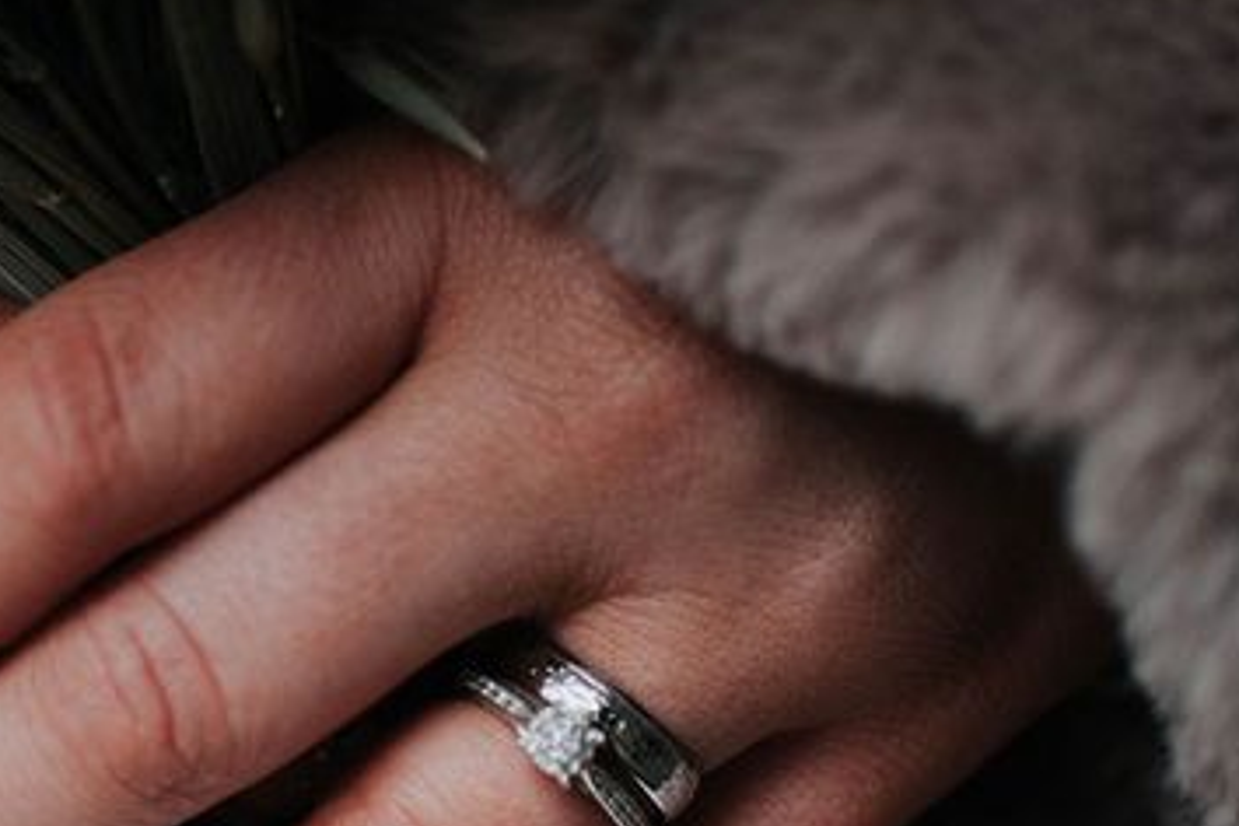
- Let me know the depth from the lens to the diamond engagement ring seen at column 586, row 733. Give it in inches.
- Estimated at 10.4 inches.
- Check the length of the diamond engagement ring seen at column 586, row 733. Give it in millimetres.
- close to 19 millimetres
